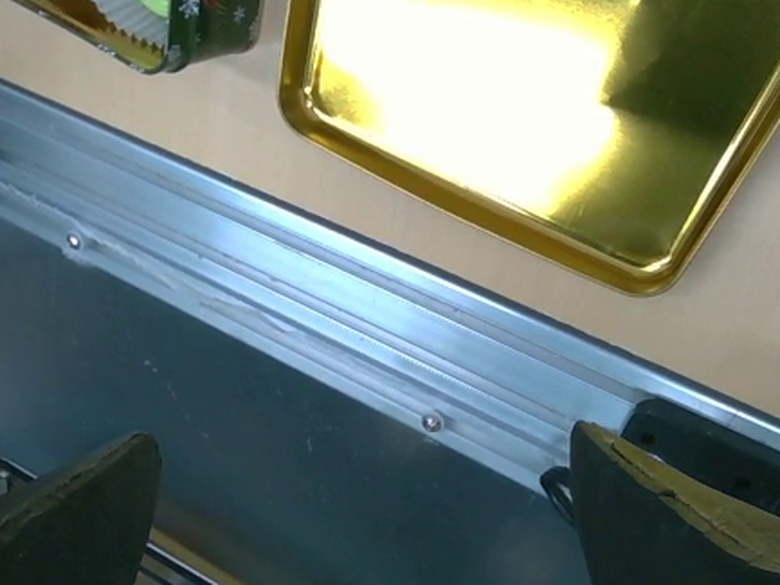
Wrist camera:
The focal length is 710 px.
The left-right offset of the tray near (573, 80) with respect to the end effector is 7.2 cm to the right.
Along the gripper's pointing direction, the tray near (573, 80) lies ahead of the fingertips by 15.2 cm.
